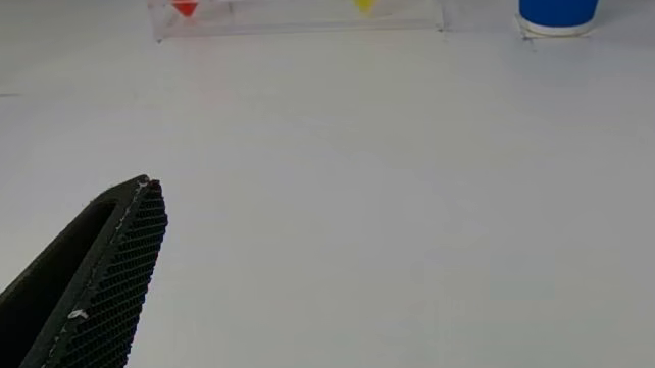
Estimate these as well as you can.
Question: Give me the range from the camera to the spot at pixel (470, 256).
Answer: The camera is 31.9 cm from the spot at pixel (470, 256).

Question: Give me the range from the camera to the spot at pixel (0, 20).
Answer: The camera is 62.1 cm from the spot at pixel (0, 20).

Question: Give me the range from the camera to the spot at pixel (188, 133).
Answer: The camera is 43.4 cm from the spot at pixel (188, 133).

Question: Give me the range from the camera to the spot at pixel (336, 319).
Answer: The camera is 29.1 cm from the spot at pixel (336, 319).

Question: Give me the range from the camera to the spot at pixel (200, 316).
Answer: The camera is 29.8 cm from the spot at pixel (200, 316).

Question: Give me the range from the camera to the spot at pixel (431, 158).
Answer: The camera is 39.1 cm from the spot at pixel (431, 158).

